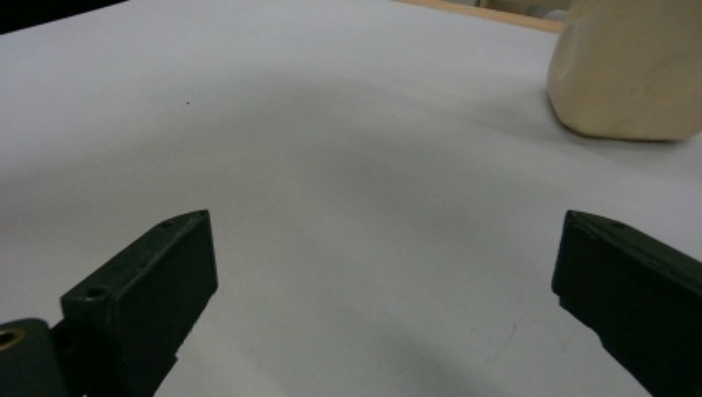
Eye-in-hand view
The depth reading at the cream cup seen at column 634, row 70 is 19.0 centimeters.
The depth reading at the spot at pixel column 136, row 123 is 27.3 centimeters.
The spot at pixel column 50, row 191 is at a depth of 22.1 centimeters.
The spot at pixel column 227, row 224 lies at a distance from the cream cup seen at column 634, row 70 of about 23.3 centimeters.
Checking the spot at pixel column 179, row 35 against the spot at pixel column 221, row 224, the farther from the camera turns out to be the spot at pixel column 179, row 35.
